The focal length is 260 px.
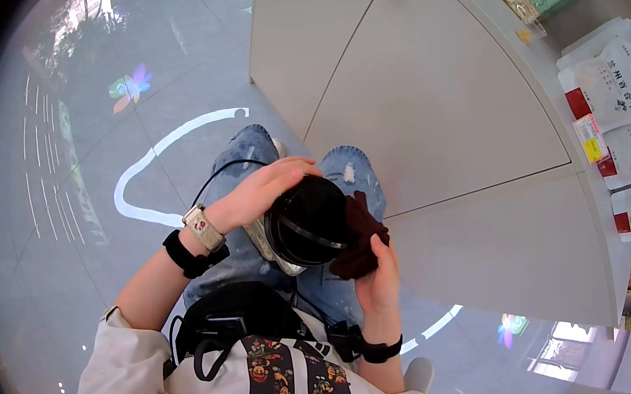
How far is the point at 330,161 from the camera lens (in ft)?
1.710

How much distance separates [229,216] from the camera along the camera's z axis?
0.916ft

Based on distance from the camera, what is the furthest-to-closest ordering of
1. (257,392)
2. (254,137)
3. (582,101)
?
(254,137)
(582,101)
(257,392)

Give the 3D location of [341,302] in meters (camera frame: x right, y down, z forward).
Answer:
(0.040, 0.179, 0.419)

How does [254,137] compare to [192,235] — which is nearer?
[192,235]

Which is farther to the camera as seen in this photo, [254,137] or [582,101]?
[254,137]

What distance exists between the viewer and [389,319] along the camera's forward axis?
0.991 ft

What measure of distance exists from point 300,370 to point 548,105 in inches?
17.81

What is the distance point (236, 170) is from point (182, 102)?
2.408 feet

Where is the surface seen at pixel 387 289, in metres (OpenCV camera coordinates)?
(0.086, 0.113, 0.296)

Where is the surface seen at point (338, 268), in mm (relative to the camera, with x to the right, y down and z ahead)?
(28, 89, 317)

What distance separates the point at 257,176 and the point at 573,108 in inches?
18.71

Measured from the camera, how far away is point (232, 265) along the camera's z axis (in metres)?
0.413

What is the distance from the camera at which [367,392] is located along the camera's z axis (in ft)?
0.744

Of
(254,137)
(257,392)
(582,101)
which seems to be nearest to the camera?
(257,392)

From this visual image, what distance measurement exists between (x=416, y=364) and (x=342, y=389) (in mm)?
216

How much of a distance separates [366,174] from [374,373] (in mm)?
366

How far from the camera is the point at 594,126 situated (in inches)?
7.88

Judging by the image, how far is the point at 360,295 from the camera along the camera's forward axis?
0.330m

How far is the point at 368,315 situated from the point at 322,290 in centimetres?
12.6

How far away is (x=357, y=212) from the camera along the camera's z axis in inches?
12.68

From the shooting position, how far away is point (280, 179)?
0.916 feet
